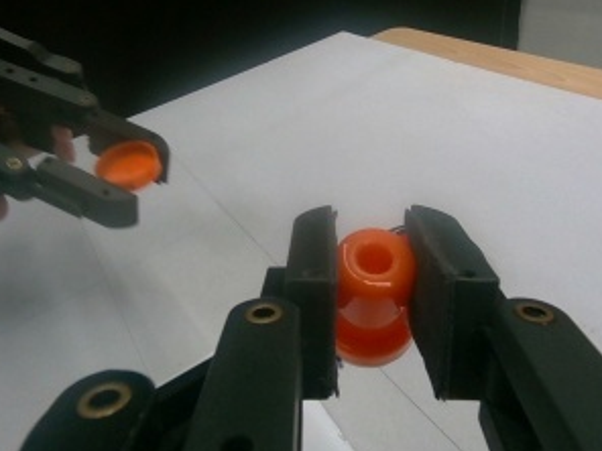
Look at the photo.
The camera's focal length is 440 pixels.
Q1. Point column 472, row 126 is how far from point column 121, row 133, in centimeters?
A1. Just about 27.0 cm.

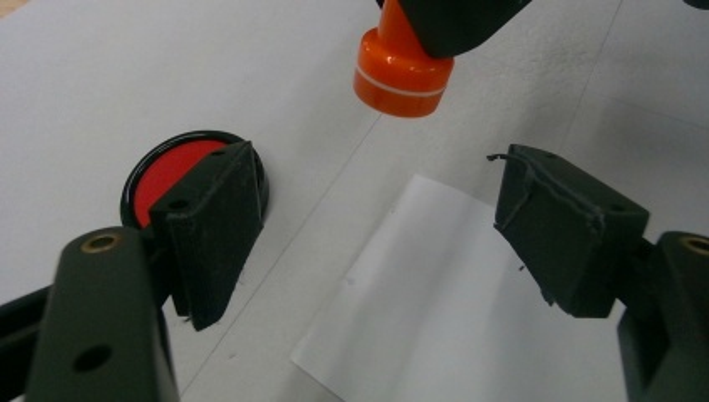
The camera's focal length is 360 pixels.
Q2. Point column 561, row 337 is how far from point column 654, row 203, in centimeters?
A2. Just about 8.2 cm.

